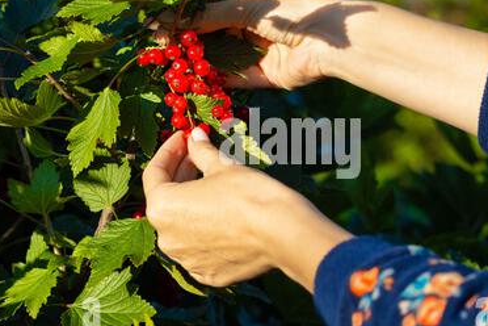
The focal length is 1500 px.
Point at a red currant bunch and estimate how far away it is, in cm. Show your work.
Pixel: (189, 82)
Edge pixels: (167, 46), (209, 133)
Size in pixels = sqrt((209 - 167)^2 + (133 - 46)^2) = 97 px
Real size ≈ 7.0 cm
Distance from the camera = focal length * real size / size in pixels = 1500 * 7.0 / 97 = 108.2 cm
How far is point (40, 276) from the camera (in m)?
1.119
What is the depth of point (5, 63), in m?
1.214
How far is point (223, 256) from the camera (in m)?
1.063
